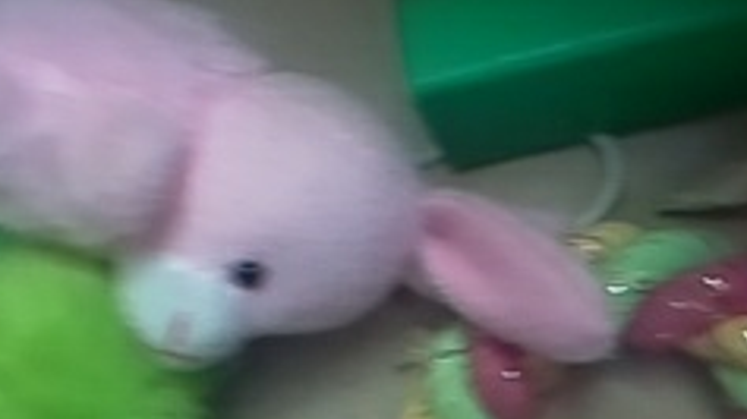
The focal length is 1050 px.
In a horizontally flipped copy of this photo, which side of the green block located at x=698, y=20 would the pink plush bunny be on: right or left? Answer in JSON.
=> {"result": "right"}
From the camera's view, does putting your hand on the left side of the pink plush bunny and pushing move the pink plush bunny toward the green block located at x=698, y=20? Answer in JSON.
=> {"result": "yes"}
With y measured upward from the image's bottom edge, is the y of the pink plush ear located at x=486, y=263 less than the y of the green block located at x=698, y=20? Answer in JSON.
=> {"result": "yes"}
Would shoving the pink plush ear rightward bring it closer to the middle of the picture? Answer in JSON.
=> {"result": "no"}
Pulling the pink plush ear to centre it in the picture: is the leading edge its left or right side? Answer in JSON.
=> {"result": "left"}
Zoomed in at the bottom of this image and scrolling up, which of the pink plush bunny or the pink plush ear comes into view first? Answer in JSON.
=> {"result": "the pink plush ear"}
